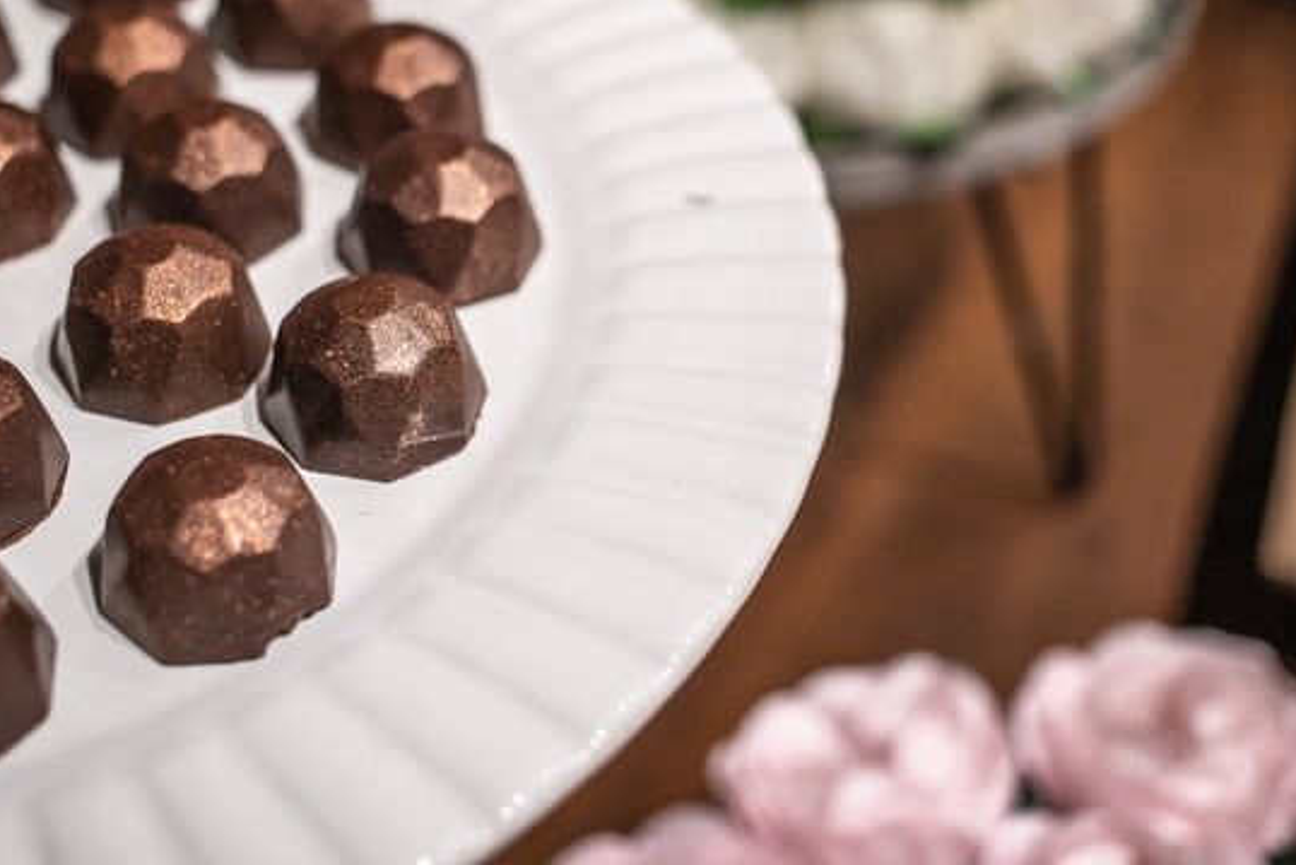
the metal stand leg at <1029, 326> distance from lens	708 millimeters
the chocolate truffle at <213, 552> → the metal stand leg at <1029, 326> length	398 millimeters
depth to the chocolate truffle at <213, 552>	341 millimeters
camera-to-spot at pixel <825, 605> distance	652 millimeters
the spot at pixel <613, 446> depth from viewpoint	359 millimeters
